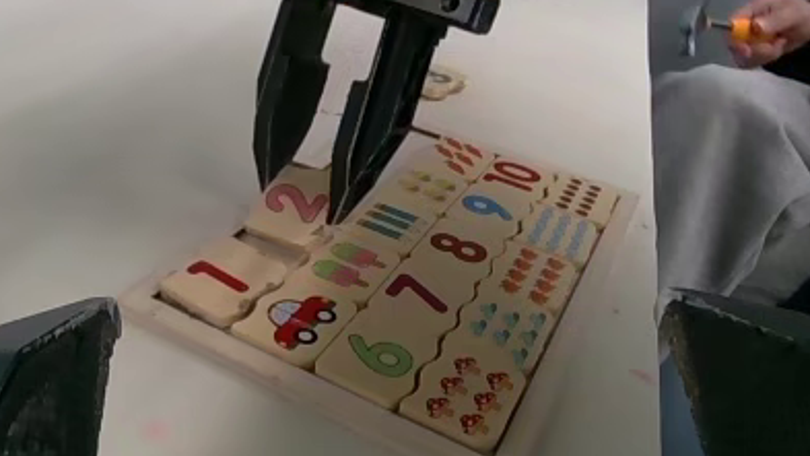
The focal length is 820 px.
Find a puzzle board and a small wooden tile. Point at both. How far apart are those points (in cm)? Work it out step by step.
Puzzle board: pixel (423, 320), depth: about 26.5 cm
Small wooden tile: pixel (289, 211), depth: about 29.7 cm
Gap in the image plane: about 5.7 cm
Depth gap = 29.7 - 26.5 = 3.2 cm
Distance = sqrt(gap in the image plane^2 + depth gap^2) = sqrt(5.7^2 + 3.2^2) = 6.5 cm
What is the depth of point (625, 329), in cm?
28.3
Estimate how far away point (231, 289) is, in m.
0.27
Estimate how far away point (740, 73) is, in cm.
86.8
